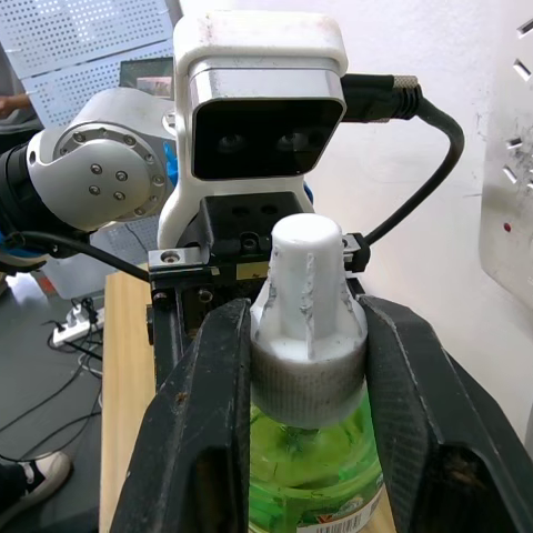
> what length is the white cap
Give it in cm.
4.5cm.
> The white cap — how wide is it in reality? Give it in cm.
2.4cm.
